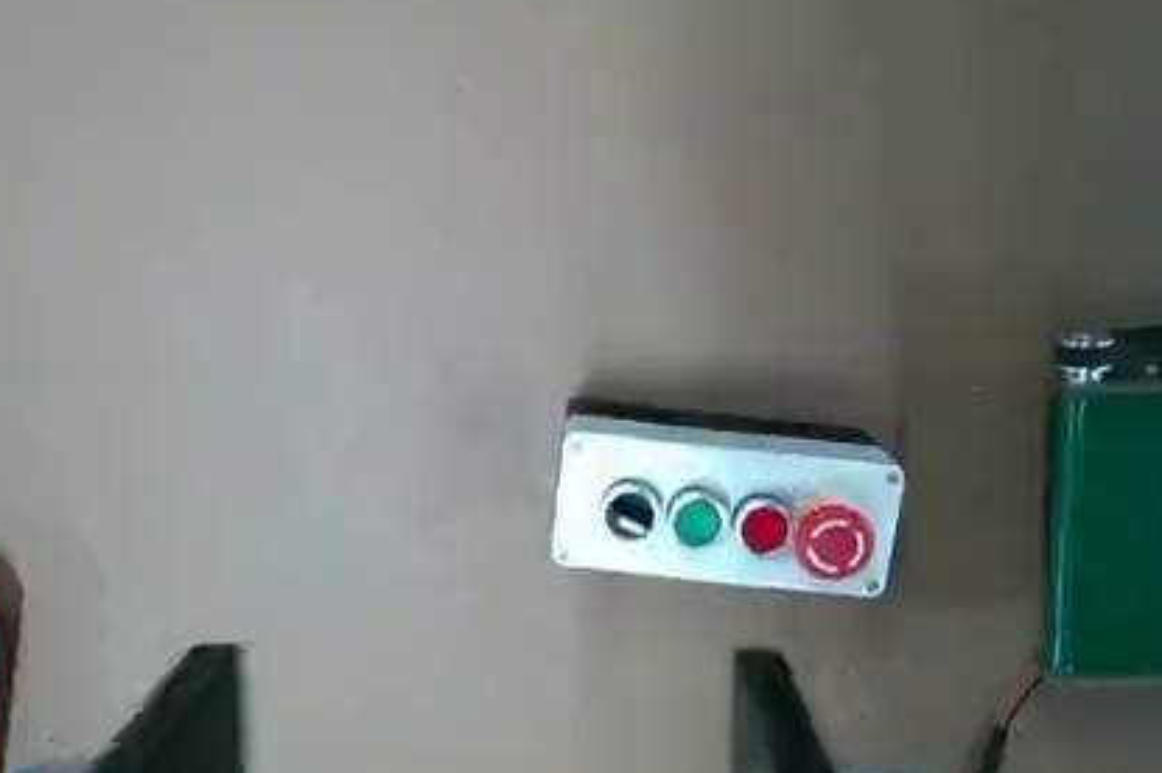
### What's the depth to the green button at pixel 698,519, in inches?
roughly 21.0 inches

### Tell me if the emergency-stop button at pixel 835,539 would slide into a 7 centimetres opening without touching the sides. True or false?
true

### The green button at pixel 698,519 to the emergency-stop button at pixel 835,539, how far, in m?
roughly 0.066 metres

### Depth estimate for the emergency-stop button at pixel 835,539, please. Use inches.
roughly 20.6 inches

